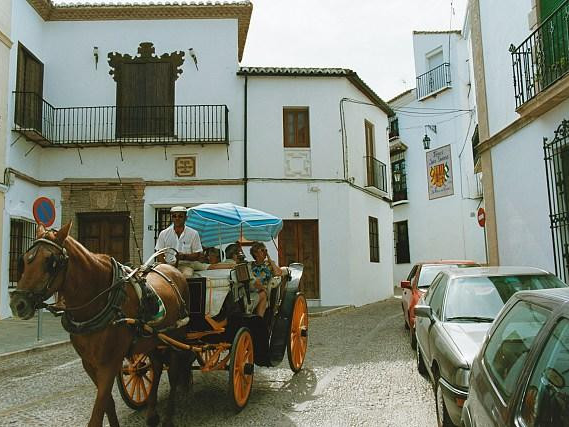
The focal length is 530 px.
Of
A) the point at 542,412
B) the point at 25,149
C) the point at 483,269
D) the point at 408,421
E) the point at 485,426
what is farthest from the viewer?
the point at 25,149

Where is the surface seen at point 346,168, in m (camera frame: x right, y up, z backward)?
(1.92, 1.40, -16.37)

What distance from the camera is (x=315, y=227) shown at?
1605cm

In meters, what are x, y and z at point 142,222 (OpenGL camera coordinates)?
(-4.13, -0.26, -15.30)

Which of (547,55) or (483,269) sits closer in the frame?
(483,269)

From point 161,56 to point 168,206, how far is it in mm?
4593

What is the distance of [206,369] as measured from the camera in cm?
514

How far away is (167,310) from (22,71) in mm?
12152

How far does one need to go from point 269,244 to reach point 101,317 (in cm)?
1138

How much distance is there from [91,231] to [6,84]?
4575 millimetres

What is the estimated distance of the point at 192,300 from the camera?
18.1ft

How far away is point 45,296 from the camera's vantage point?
12.2 feet

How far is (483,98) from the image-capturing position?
11529 mm

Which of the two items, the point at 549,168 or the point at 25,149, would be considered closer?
the point at 549,168

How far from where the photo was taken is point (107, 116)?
1557 cm

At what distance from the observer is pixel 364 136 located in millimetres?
18076

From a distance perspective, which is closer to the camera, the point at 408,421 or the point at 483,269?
the point at 408,421

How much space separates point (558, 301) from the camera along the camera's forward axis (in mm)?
2256

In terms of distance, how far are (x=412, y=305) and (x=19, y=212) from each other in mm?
10225

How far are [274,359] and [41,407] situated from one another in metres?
2.53

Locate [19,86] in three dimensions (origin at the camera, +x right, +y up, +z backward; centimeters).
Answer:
(-702, 337, -1393)

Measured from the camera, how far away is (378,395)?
590 centimetres

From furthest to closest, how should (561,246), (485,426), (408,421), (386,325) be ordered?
(386,325), (561,246), (408,421), (485,426)
